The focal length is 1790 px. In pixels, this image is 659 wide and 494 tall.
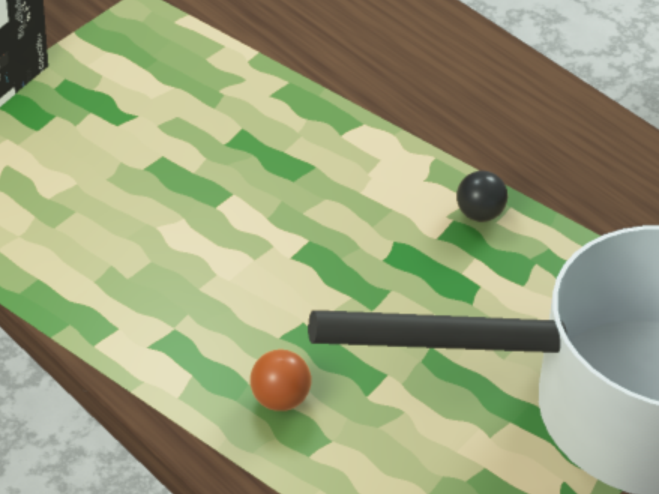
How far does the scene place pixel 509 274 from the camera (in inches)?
53.49

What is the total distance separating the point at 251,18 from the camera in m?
1.57

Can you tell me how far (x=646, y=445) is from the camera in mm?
1176

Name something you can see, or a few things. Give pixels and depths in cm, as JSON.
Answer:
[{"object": "ball", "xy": [482, 195], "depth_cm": 137.0}, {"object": "pot", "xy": [649, 343], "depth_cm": 130.9}]

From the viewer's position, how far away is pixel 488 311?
4.362 ft

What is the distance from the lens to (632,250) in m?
1.27

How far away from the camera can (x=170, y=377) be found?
1.27 metres

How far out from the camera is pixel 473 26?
1578 mm
